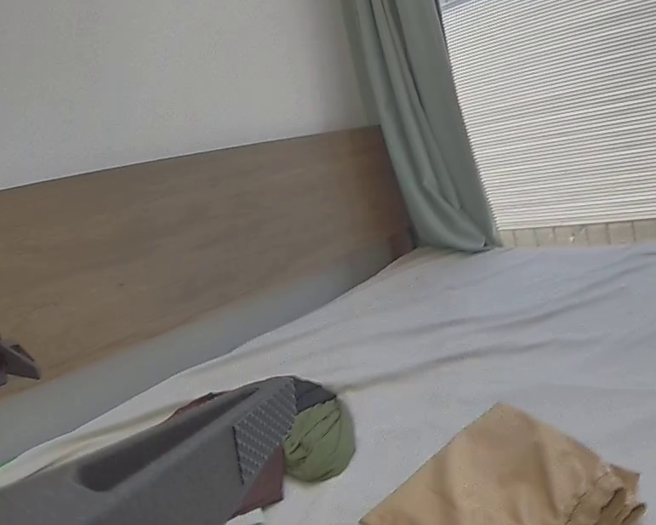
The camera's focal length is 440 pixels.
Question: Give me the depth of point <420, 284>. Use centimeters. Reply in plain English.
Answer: Seen from the camera, point <420, 284> lies at a depth of 125.1 cm.

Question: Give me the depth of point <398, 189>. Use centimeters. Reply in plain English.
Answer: Seen from the camera, point <398, 189> lies at a depth of 161.8 cm.

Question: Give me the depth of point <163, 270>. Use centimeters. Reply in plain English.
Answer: Seen from the camera, point <163, 270> lies at a depth of 111.9 cm.

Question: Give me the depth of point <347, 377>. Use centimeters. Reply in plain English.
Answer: Seen from the camera, point <347, 377> lies at a depth of 85.8 cm.

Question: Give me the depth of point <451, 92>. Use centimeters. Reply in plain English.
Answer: Seen from the camera, point <451, 92> lies at a depth of 131.4 cm.

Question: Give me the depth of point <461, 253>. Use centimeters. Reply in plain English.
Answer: Seen from the camera, point <461, 253> lies at a depth of 142.0 cm.

